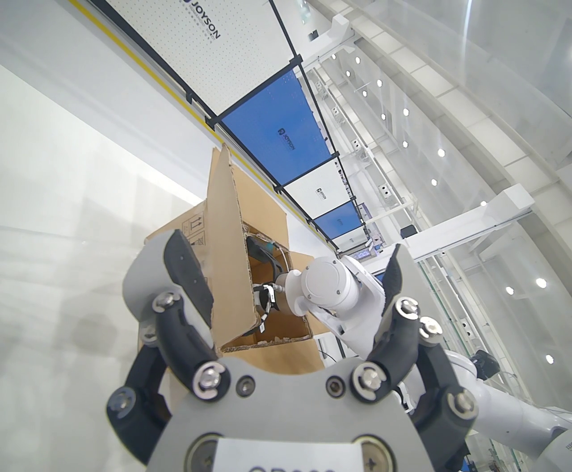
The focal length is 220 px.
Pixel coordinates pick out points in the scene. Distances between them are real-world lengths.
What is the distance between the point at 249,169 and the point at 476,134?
4.69 meters

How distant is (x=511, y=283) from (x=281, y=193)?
20.363 ft

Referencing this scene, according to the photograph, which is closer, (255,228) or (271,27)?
(255,228)

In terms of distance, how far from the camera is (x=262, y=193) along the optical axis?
1.778 ft

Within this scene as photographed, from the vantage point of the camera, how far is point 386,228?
6.48 metres

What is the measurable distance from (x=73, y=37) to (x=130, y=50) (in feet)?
1.63

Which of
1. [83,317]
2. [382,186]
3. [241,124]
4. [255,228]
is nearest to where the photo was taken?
[83,317]

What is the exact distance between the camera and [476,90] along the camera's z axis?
12.959 feet

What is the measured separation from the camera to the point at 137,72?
154.1 centimetres

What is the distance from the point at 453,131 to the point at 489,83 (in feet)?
3.84

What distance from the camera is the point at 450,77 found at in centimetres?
433.7

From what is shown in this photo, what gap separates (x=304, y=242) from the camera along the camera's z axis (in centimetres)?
377.6

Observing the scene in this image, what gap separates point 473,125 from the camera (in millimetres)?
4170

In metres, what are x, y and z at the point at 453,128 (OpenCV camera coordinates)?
(3.728, -2.467, 4.664)

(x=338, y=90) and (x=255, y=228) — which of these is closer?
(x=255, y=228)

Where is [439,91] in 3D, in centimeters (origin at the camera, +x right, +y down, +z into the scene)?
(330.0, -322.9, 449.6)

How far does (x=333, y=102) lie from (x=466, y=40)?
3.66 meters

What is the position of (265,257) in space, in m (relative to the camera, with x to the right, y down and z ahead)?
(-0.048, 0.041, 0.418)

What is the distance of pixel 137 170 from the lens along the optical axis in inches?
17.59

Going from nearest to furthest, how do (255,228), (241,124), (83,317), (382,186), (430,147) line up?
1. (83,317)
2. (255,228)
3. (241,124)
4. (430,147)
5. (382,186)

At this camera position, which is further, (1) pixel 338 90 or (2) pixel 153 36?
(1) pixel 338 90

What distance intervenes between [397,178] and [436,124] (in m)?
1.82

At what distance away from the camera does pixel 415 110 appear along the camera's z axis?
5358 mm
